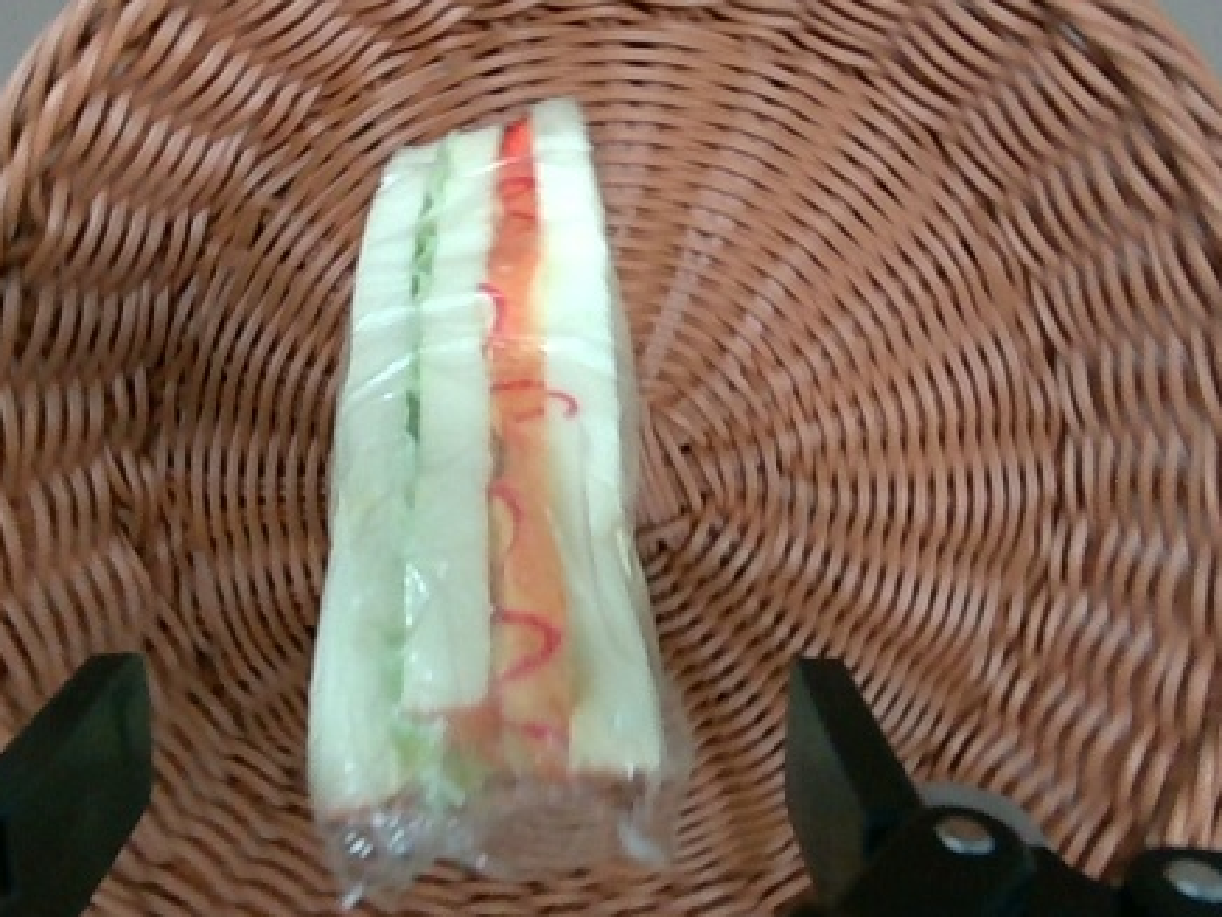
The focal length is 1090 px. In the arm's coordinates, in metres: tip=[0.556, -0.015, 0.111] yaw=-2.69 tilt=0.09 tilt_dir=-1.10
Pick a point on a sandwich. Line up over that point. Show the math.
Sandwich: at (486, 480)
Where the gripper would land: (476, 674)
Gap right in the image ~ 0.002 m
Gap up in the image ~ 0.027 m
Image right, in the arm's axes = (cos(yaw), sin(yaw)) = (cos(-2.69), sin(-2.69)) = (-0.900, -0.436)
Image up, in the arm's axes = (-sin(yaw), cos(yaw)) = (0.436, -0.900)
Move = gap right * image right + gap up * image up = 0.002 * (-0.900, -0.436) + 0.027 * (0.436, -0.900) = (0.010, -0.025) m
New position = tip + move = (0.556, -0.015) + (0.010, -0.025) = (0.566, -0.040) m
Length of the move = sqrt(0.010**2 + (-0.025)**2) = 0.027 m
Lined up before moving (within 0.02 m)? 0.027 >= 0.02, so no
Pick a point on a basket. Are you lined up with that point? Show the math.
Basket: at (999, 340)
Where the gripper would land: (476, 674)
Gap right in the image ~ 0.118 m
Gap up in the image ~ 0.039 m
Image right, in the arm's axes = (cos(yaw), sin(yaw)) = (cos(-2.69), sin(-2.69)) = (-0.900, -0.436)
Image up, in the arm's axes = (-sin(yaw), cos(yaw)) = (0.436, -0.900)
Move = gap right * image right + gap up * image up = 0.118 * (-0.900, -0.436) + 0.039 * (0.436, -0.900) = (-0.089, -0.087) m
New position = tip + move = (0.556, -0.015) + (-0.089, -0.087) = (0.467, -0.102) m
Length of the move = sqrt((-0.089)**2 + (-0.087)**2) = 0.124 m
Lined up (within 0.02 m)? 0.124 >= 0.02, so no
